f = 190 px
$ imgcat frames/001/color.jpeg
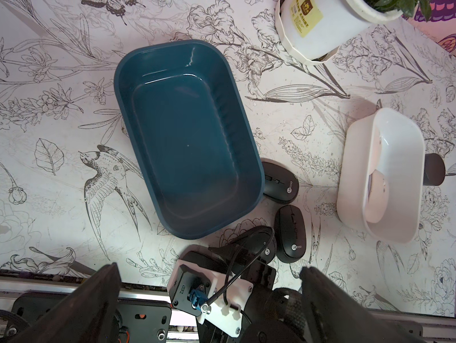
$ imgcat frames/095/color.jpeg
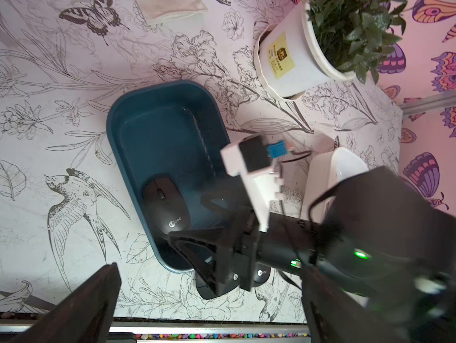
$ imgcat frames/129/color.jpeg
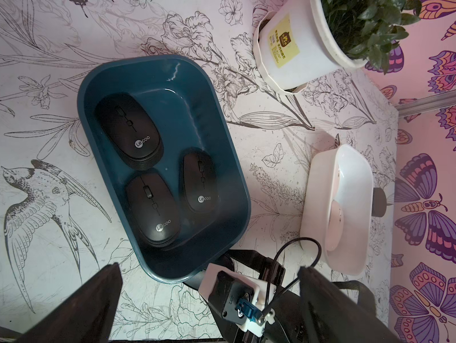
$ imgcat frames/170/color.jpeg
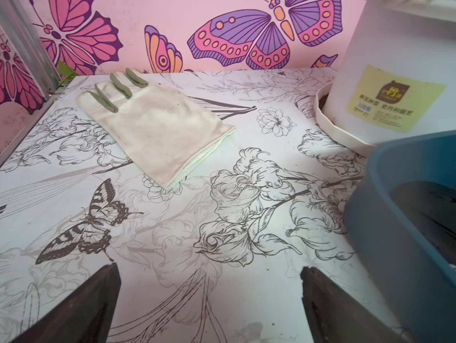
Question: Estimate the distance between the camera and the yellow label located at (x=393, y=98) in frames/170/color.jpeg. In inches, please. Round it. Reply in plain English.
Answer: It's roughly 8 inches from the lens.

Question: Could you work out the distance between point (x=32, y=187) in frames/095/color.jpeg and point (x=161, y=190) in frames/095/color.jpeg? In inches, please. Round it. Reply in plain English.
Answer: Straight line: 6 inches.

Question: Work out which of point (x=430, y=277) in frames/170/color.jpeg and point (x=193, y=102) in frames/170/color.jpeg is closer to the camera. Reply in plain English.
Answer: Point (x=430, y=277) in frames/170/color.jpeg, I think.

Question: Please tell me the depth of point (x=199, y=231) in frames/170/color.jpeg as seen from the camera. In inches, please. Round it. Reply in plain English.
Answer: That's 7 inches.

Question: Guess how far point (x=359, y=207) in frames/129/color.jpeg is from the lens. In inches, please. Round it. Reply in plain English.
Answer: Depth: 19 inches.

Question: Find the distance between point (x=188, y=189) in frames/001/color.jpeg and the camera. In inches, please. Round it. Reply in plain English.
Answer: Point (x=188, y=189) in frames/001/color.jpeg sits about 12 inches away.

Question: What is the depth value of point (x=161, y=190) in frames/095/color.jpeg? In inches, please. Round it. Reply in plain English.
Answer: 11 inches, roughly.

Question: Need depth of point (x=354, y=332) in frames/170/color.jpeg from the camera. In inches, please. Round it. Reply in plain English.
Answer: Roughly 3 inches.

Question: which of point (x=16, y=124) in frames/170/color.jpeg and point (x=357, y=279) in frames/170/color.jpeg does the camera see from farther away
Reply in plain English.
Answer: Looks like point (x=16, y=124) in frames/170/color.jpeg.

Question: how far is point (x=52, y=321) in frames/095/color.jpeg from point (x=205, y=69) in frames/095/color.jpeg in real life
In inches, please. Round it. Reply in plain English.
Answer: Roughly 15 inches.

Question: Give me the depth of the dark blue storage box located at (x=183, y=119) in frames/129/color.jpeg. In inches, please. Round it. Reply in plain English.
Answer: It's 12 inches away.

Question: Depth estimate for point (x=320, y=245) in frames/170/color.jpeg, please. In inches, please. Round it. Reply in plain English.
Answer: Somewhere near 7 inches.

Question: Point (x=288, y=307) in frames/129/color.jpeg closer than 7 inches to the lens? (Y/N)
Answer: N

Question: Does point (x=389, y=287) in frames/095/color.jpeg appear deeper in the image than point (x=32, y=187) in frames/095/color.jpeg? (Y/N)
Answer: N

